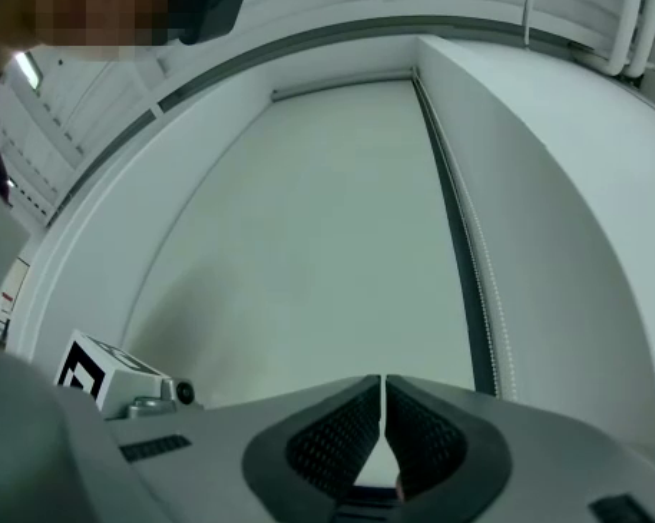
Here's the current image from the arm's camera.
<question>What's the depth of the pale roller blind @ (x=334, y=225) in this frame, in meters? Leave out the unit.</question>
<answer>0.43</answer>
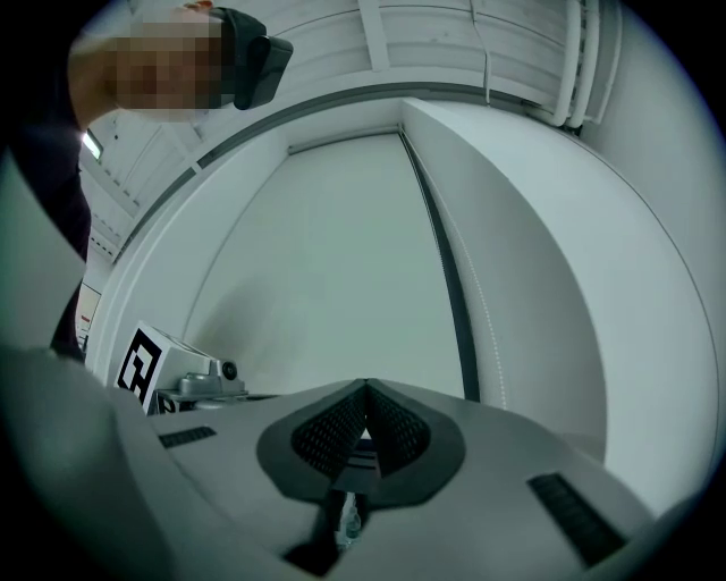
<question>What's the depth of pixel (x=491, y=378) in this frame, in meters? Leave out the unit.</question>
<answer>0.22</answer>
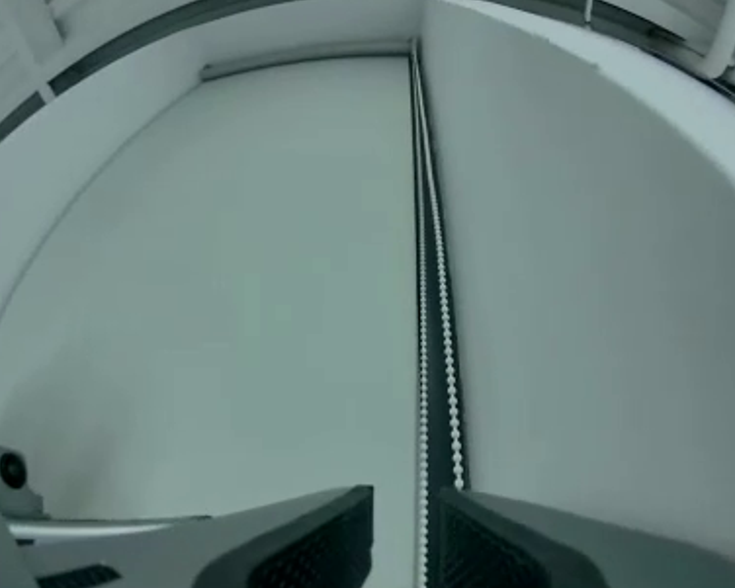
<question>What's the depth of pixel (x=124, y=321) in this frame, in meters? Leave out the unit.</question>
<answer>0.30</answer>
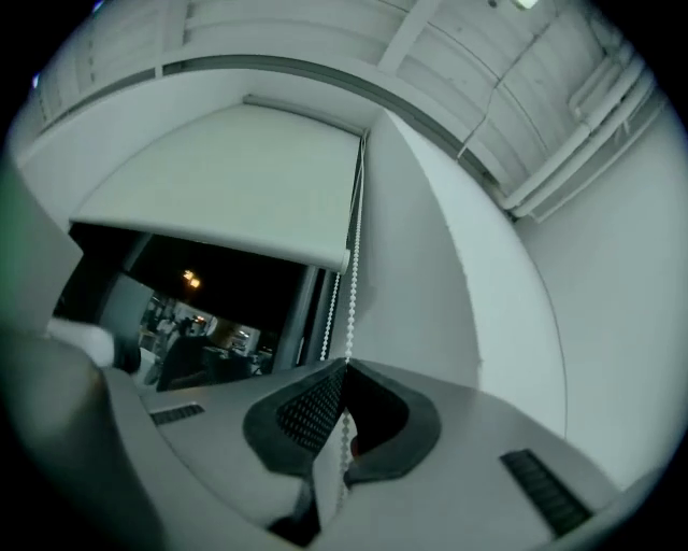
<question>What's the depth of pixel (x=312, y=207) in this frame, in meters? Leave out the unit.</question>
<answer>0.38</answer>
